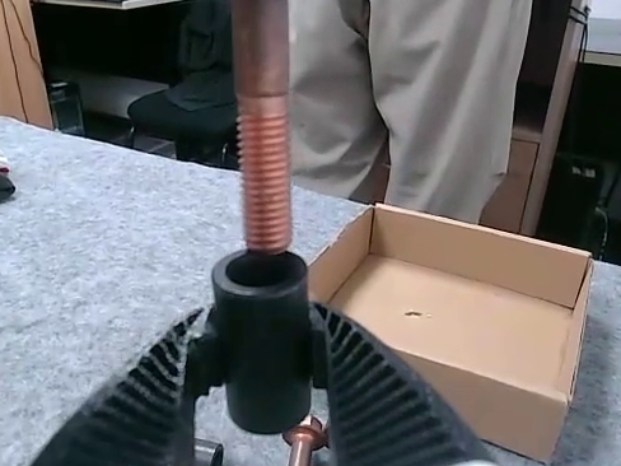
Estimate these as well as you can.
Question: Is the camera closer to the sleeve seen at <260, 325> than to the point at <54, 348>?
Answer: yes

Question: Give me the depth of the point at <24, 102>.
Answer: about 153.5 centimeters

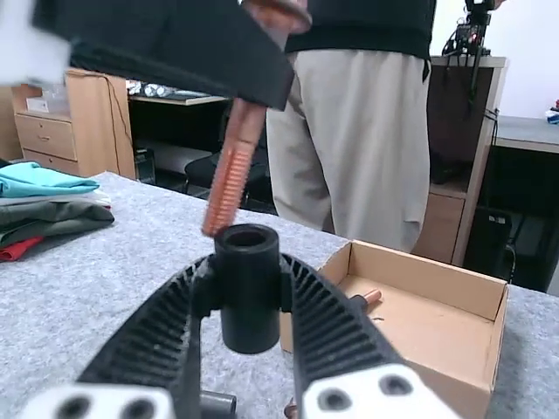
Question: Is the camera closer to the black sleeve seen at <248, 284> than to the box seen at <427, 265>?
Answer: yes

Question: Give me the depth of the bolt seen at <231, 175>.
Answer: about 13.3 centimeters

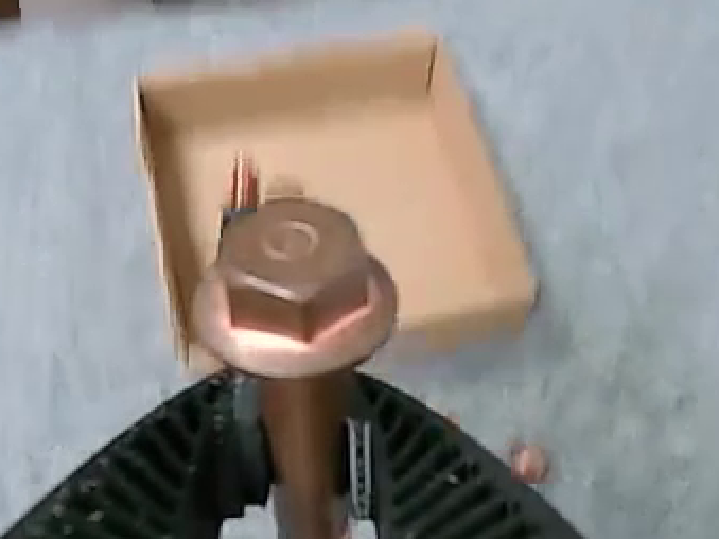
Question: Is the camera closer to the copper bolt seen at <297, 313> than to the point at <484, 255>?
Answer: yes

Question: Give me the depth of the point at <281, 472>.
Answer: about 12.8 centimeters

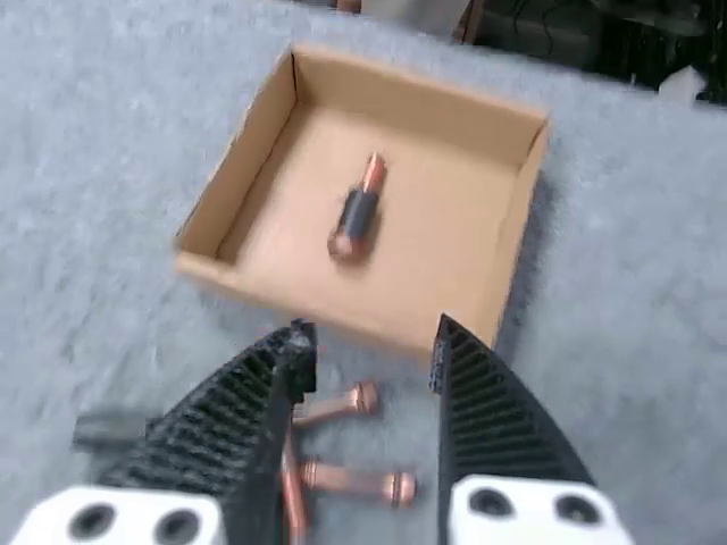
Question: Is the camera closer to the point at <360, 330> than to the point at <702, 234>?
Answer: yes

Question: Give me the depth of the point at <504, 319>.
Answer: about 26.5 centimeters

